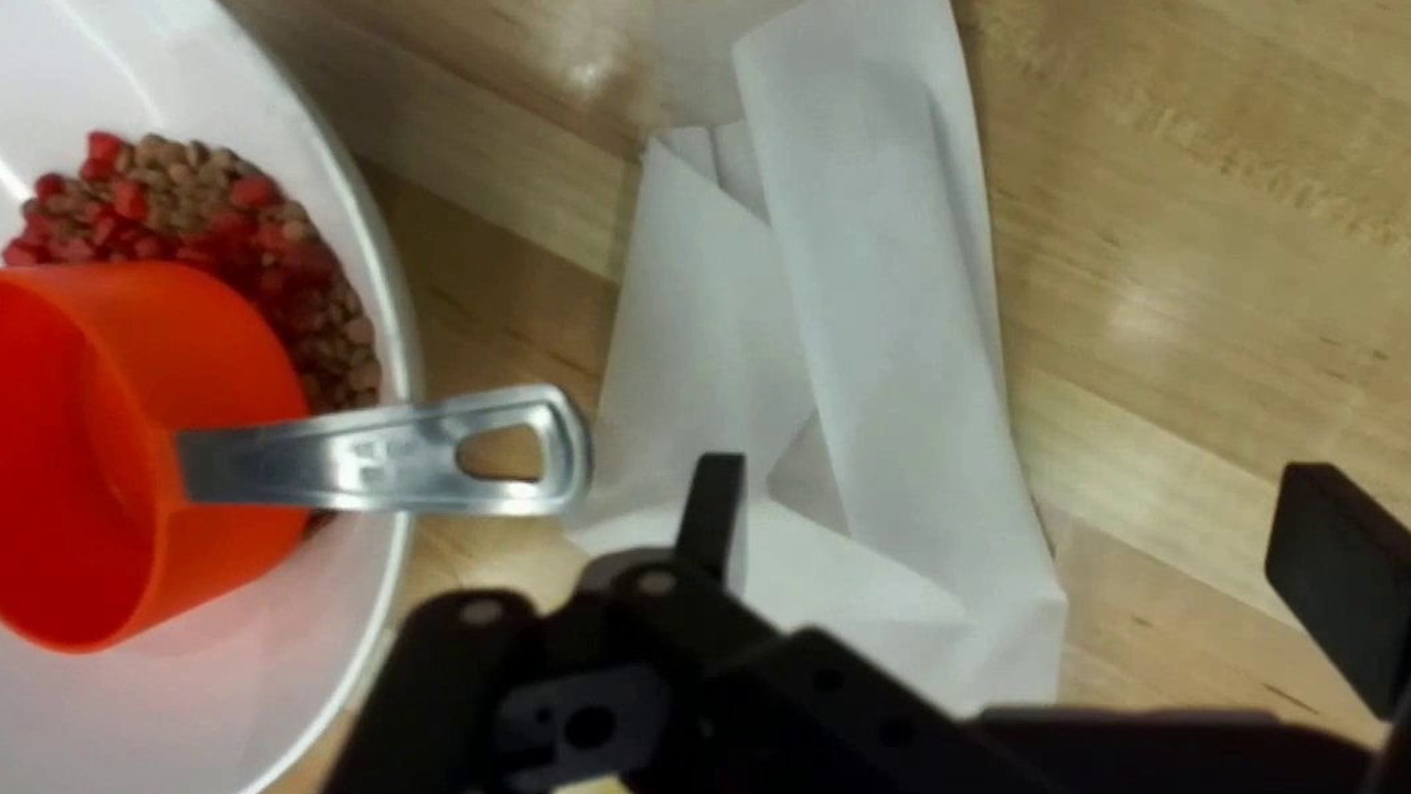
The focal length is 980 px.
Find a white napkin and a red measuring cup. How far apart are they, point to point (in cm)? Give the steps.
White napkin: pixel (861, 313), depth ≈ 20.3 cm
Red measuring cup: pixel (230, 354), depth ≈ 18.4 cm
Gap in the image plane ≈ 11.9 cm
Depth gap = 20.3 - 18.4 = 1.9 cm
Straight-line distance = √(gap in the image plane² + depth gap²) = √(11.9² + 1.9²) = 12.1 cm
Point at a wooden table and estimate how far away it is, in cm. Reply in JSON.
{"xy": [1316, 244], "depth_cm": 20.0}
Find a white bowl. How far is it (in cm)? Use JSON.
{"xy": [124, 767], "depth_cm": 18.9}
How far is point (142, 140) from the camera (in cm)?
20.7
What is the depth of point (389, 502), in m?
0.152
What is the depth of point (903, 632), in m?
0.226
